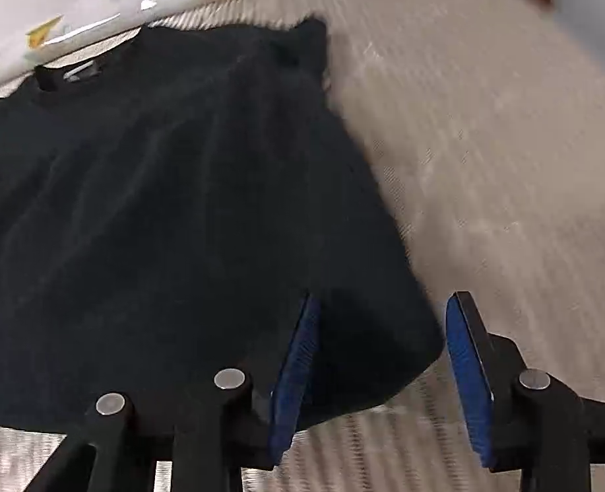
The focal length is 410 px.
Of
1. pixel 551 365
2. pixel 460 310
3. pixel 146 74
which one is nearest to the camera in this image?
pixel 460 310

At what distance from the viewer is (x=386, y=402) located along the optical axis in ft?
0.488

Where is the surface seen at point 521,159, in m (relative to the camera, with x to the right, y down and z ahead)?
(0.126, -0.048, 0.208)

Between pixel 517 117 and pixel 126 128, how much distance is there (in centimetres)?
25.9

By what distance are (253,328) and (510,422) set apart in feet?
0.346

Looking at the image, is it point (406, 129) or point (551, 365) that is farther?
point (406, 129)

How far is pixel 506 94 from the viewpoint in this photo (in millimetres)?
247

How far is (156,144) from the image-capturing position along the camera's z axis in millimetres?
217

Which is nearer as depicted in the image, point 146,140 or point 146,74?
point 146,140

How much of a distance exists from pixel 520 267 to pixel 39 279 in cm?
24.2

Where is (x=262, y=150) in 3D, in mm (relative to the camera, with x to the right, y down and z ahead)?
(-21, -48, 204)

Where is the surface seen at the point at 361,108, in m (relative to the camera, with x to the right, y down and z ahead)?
(0.039, -0.093, 0.264)

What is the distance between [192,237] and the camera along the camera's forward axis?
7.15 inches

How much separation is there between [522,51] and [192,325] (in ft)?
1.052

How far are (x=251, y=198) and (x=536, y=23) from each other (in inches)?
13.16

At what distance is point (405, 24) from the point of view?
1.071 ft

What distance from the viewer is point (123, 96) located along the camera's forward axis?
0.287m

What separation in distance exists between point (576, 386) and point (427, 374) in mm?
62

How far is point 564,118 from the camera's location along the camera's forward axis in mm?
220

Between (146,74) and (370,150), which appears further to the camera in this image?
(146,74)

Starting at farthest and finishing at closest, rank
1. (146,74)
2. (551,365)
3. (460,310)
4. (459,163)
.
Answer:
(146,74)
(459,163)
(551,365)
(460,310)

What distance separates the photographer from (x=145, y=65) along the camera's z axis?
1.020 ft

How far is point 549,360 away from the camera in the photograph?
0.139 meters
